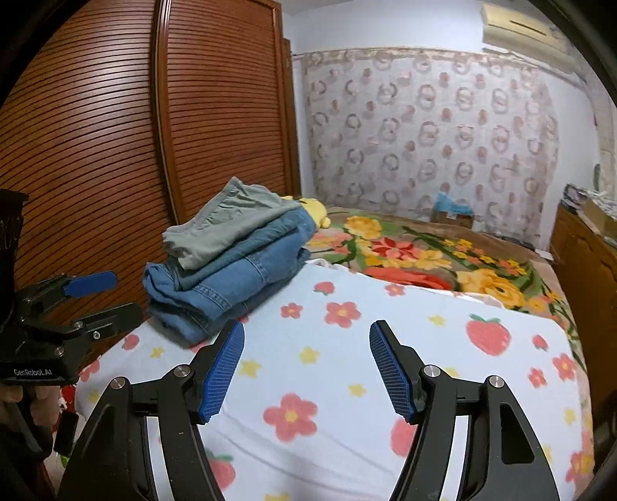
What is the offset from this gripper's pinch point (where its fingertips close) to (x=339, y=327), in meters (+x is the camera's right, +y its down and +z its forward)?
(0.044, 0.046, 0.212)

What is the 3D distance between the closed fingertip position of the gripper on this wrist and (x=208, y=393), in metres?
0.066

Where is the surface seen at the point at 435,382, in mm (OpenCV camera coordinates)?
(44, 39, 71)

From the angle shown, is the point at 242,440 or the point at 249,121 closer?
the point at 242,440

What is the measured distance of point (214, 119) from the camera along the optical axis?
839 mm

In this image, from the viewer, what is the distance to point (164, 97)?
0.605 m

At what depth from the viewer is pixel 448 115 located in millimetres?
1352

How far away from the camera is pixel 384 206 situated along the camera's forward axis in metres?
1.935

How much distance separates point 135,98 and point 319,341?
0.909 meters

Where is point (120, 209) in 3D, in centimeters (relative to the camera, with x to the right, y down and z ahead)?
(-58.9, -18.6, 60.5)

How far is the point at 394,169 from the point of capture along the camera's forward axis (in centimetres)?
176.5

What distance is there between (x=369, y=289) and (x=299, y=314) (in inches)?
5.22

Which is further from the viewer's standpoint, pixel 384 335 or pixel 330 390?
pixel 330 390

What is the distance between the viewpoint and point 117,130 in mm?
513

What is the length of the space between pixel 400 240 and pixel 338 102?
1.373 metres

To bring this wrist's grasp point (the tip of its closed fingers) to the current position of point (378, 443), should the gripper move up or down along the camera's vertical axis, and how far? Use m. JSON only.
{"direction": "down", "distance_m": 0.129}

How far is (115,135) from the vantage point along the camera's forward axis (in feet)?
1.688

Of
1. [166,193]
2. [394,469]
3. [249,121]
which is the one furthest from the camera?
[249,121]

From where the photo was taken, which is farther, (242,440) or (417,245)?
(417,245)

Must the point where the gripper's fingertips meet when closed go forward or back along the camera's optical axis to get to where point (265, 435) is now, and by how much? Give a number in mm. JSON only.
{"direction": "forward", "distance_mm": 72}

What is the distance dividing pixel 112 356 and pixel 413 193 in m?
2.016

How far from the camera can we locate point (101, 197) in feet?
1.744

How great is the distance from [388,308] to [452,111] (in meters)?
1.817

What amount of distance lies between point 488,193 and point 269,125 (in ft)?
5.283

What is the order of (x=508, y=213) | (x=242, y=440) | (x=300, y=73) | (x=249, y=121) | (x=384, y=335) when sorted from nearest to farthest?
(x=384, y=335)
(x=242, y=440)
(x=249, y=121)
(x=508, y=213)
(x=300, y=73)

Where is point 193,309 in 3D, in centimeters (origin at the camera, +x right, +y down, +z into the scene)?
(-14.5, 5.2, 29.0)

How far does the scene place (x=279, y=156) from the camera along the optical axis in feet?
4.260
